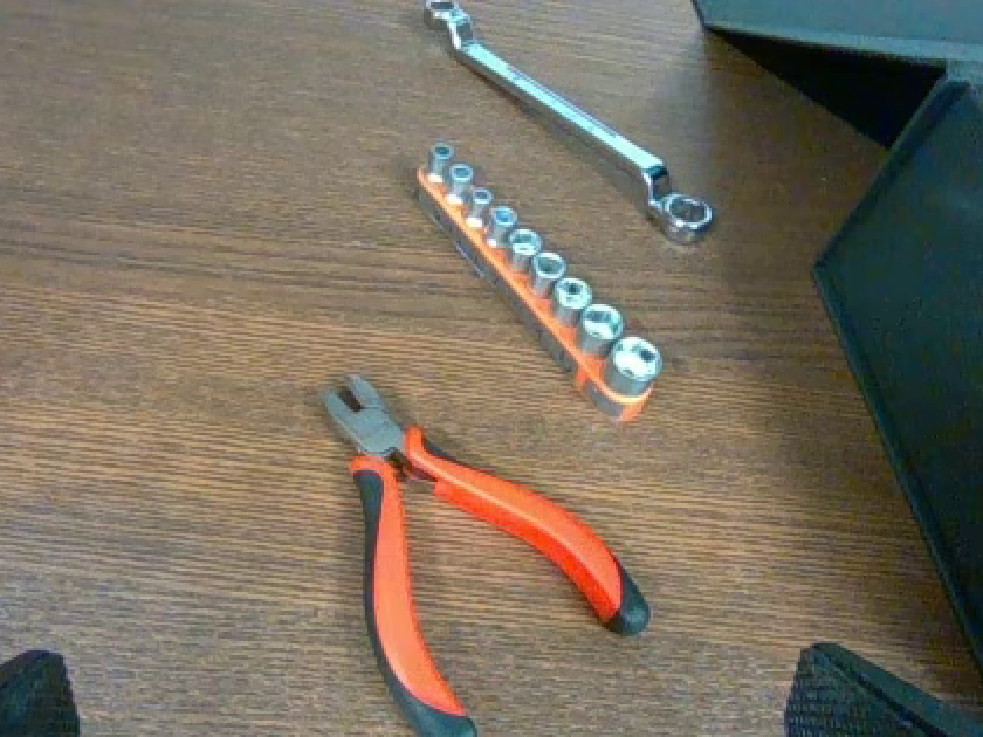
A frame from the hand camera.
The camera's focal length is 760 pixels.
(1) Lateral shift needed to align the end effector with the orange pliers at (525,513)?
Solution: 0.025 m to the right
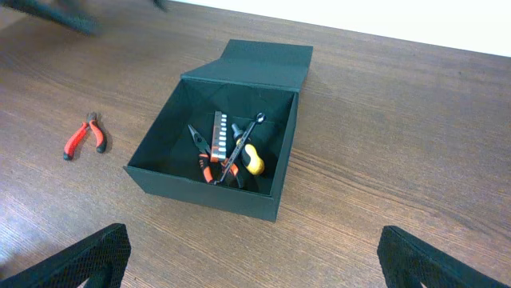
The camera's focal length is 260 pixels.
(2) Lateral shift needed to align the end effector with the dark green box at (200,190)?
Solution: 0.068 m to the left
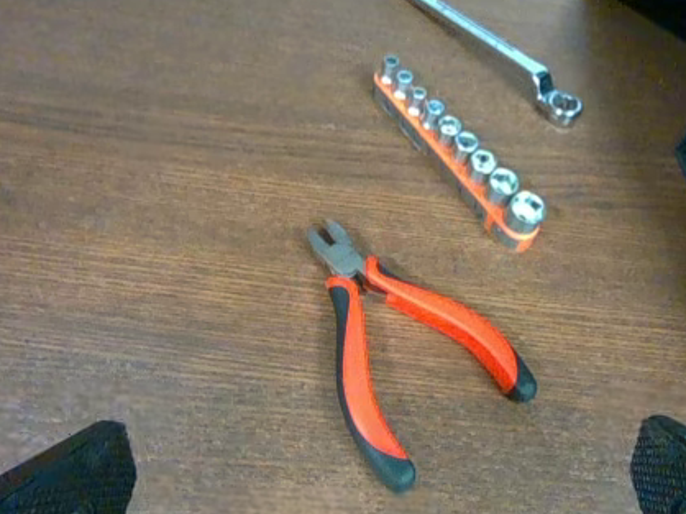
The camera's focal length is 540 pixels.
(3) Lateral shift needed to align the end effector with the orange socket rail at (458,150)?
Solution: 0.033 m to the right
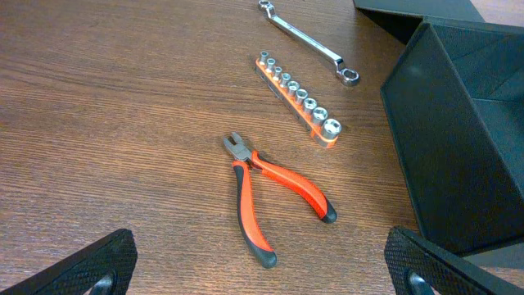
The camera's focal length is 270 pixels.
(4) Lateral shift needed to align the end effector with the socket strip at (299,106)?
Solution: 0.034 m to the right
